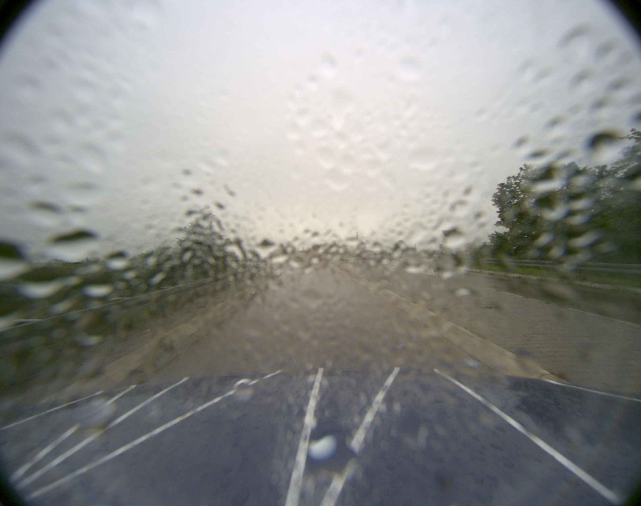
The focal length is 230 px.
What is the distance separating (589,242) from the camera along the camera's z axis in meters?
12.6

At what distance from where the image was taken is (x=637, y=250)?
1173cm

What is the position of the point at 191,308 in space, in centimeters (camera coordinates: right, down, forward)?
(-378, 155, 655)

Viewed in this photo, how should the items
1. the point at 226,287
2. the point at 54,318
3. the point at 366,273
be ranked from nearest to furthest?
the point at 226,287 → the point at 366,273 → the point at 54,318

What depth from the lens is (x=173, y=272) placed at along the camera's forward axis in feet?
61.3

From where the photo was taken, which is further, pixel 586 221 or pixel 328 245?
pixel 328 245

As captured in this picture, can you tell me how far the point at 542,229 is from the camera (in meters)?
17.0

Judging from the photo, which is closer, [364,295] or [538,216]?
[364,295]

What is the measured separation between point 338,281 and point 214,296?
5.98 m

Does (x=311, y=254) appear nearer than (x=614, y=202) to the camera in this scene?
No

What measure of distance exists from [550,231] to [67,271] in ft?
178

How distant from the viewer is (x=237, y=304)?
7.54 meters

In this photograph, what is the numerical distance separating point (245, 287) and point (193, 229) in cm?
1471

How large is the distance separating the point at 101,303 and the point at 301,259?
84.6 feet

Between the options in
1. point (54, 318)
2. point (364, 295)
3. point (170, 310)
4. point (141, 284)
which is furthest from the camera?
point (54, 318)

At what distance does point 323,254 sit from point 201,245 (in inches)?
803

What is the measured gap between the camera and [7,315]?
26353mm

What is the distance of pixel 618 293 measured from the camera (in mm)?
7556

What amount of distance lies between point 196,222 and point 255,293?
17493 millimetres

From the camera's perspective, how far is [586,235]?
500 inches

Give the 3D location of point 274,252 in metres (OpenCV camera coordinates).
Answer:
(-14.86, -0.82, 71.02)

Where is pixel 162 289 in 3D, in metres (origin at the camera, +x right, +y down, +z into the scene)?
(-13.23, 2.83, 18.69)

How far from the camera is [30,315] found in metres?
26.1
